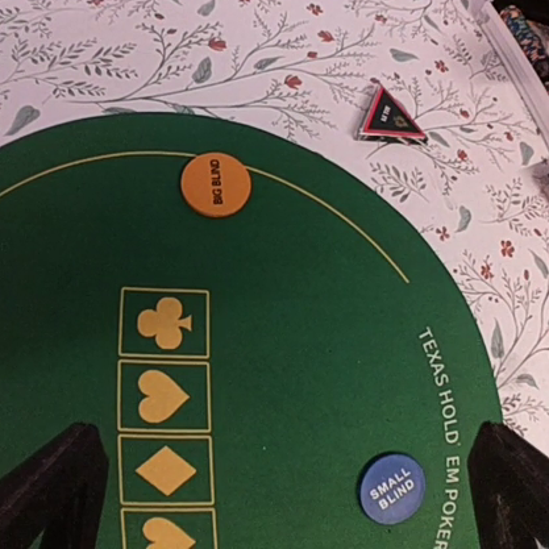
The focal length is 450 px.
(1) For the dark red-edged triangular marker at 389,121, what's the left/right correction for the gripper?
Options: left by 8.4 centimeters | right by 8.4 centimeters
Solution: right by 8.4 centimeters
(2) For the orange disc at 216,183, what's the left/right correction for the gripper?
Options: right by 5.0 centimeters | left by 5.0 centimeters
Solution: left by 5.0 centimeters
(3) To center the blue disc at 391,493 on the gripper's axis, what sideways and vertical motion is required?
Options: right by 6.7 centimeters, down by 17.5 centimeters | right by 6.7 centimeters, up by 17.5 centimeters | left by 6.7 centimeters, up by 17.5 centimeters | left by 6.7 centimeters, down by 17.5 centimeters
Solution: right by 6.7 centimeters, down by 17.5 centimeters
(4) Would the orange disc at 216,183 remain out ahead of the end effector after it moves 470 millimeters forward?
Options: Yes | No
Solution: No
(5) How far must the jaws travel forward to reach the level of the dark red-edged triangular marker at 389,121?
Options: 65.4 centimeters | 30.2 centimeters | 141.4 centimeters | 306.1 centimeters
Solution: 30.2 centimeters
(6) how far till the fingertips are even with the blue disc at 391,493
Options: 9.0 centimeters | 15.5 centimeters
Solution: 9.0 centimeters
